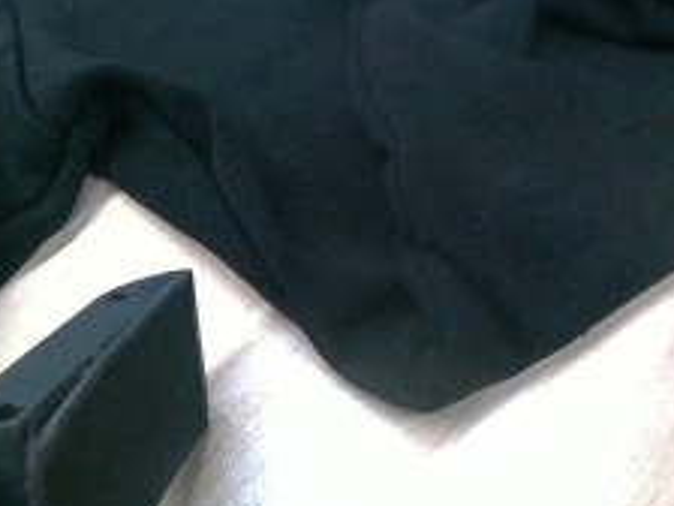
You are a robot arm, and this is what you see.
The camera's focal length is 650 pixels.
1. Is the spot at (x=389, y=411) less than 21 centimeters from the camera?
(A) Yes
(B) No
A
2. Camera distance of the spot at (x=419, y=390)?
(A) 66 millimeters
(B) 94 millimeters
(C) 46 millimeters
B
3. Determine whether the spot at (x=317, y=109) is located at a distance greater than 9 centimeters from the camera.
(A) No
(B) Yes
B
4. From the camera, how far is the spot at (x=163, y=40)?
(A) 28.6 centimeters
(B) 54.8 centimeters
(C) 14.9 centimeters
C
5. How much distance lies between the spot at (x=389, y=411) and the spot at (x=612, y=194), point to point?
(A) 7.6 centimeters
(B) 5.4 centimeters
B
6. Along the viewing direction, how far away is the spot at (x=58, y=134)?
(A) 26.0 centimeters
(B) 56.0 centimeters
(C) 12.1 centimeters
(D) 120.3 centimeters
C
